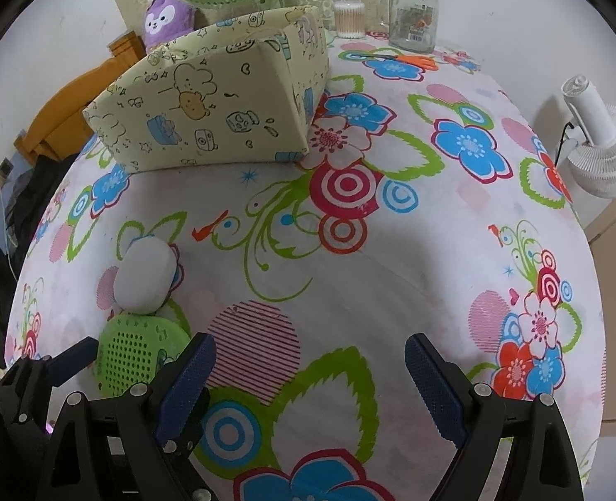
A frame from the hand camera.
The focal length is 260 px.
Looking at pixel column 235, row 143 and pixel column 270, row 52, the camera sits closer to pixel column 270, row 52.
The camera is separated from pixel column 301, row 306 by fourteen centimetres.
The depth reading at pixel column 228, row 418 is eleven centimetres.
